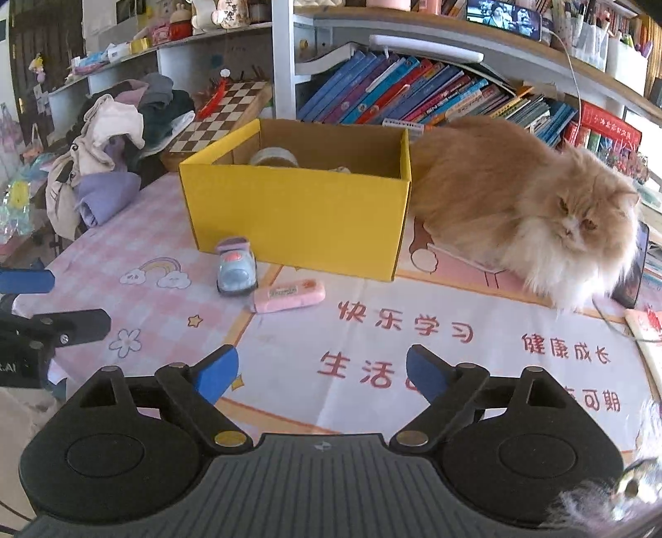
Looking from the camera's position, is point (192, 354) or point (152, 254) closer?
point (192, 354)

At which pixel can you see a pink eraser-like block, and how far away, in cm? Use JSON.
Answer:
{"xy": [290, 296], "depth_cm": 28.7}

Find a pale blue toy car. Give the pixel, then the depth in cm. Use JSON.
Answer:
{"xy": [236, 267], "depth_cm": 28.9}

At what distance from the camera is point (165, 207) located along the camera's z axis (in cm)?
45.9

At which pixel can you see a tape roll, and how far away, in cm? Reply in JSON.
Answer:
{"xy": [273, 157], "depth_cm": 39.0}

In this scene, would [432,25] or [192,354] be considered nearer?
[192,354]

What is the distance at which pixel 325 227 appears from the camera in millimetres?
299

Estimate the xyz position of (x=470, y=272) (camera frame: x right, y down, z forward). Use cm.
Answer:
(18.0, -0.3, 34.0)

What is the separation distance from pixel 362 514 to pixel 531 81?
84.2 centimetres

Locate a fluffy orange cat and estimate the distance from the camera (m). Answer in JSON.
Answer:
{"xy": [526, 203], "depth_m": 0.309}

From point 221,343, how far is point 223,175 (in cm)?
16.2

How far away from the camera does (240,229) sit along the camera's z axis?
32.5 cm

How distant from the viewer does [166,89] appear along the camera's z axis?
1.890ft

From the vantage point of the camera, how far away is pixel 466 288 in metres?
0.32

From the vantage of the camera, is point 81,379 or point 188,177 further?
point 188,177

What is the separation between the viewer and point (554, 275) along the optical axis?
0.917ft

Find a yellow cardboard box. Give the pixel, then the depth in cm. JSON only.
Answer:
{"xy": [298, 222], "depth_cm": 30.1}

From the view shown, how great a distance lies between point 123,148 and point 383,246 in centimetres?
55.4

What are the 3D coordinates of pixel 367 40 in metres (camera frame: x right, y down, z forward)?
(0.126, -0.619, 0.636)

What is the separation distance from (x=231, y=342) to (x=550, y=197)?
14.92 inches

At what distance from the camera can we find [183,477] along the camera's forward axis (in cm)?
4.1

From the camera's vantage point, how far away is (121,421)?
0.05 meters
